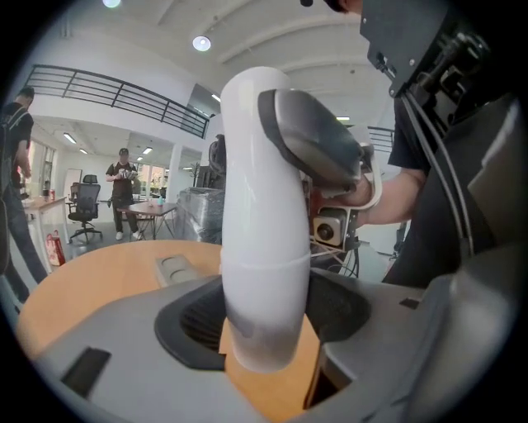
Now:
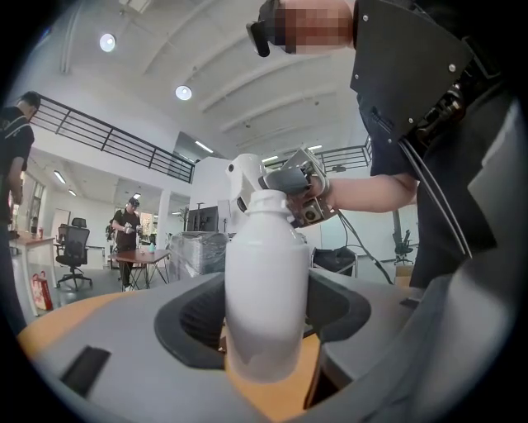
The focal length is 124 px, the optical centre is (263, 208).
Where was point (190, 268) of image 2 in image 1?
[195, 223]
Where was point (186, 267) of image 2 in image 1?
[190, 221]
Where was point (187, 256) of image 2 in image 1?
[193, 211]
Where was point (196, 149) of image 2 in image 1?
[212, 103]
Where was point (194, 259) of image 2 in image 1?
[198, 214]
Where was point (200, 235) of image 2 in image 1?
[207, 191]
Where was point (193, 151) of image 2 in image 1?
[209, 105]
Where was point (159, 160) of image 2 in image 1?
[172, 114]
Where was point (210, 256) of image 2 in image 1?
[215, 213]
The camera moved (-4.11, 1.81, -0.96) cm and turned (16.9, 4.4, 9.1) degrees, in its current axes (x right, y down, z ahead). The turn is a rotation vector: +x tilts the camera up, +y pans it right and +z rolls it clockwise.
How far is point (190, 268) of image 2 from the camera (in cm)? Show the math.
Match in image 1: (195, 223)
Lens distortion: too large to triangulate
Estimated depth ≈ 145.9 cm
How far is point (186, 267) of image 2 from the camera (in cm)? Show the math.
Match in image 1: (190, 221)
Lens distortion: too large to triangulate
Estimated depth ≈ 148.5 cm
